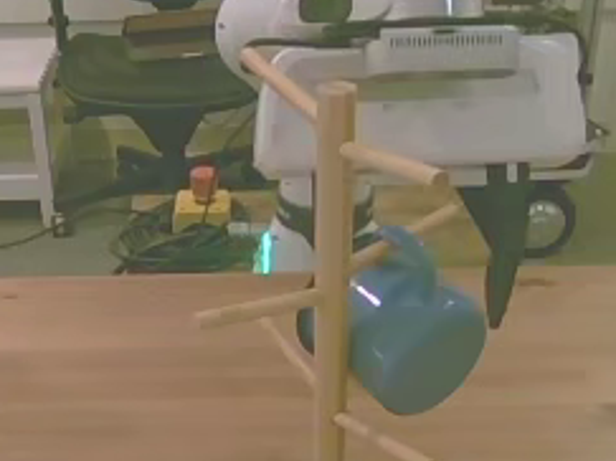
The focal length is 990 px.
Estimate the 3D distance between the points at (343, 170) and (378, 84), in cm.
5.5
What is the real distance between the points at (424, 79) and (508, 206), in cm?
9.2
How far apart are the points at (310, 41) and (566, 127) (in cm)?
16.4
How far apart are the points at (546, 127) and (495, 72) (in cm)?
4.5
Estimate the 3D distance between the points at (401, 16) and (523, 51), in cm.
8.3
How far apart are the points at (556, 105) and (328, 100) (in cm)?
13.8
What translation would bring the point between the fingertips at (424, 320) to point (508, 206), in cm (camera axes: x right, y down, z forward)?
4.8, -6.9, -1.0
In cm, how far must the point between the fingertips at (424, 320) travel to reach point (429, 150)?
10.3
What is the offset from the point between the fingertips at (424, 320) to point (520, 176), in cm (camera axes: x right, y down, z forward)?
5.6, -8.8, -1.0
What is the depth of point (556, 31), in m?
0.613
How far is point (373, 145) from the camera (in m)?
0.596
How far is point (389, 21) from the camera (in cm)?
57.7
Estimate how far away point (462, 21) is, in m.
0.582
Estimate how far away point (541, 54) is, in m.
0.598
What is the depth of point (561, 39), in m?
0.600
